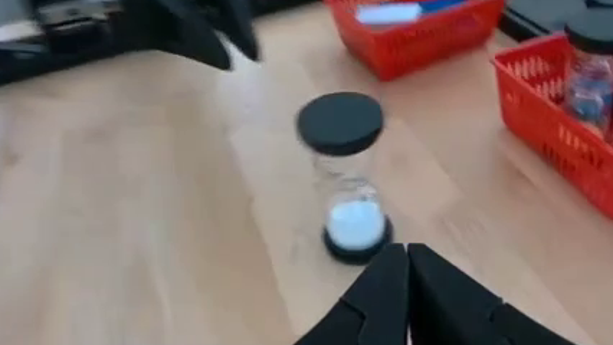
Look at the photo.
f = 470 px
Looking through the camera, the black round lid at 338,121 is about 23.4 cm away.
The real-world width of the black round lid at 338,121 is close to 4.3 cm.
